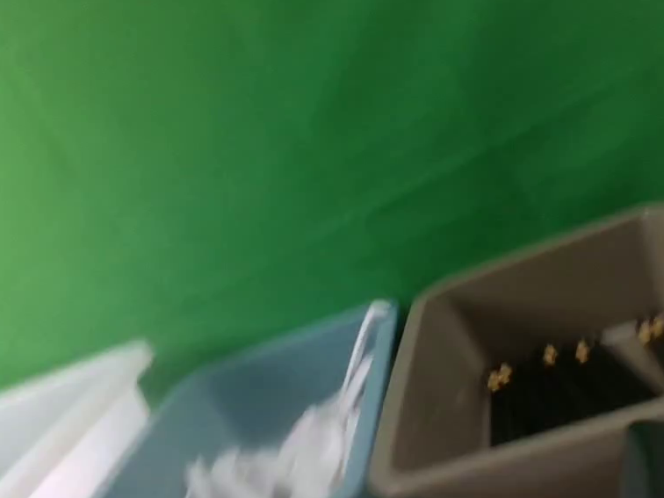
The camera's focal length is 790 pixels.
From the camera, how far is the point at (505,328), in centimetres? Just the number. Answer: 63.3
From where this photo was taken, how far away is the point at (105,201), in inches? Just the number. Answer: 27.9
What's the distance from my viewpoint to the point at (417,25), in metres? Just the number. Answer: 0.584
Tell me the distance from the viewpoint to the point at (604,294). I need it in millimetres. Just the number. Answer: 601
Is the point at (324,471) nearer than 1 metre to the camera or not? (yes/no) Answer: Yes
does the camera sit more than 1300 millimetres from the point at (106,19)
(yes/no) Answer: No
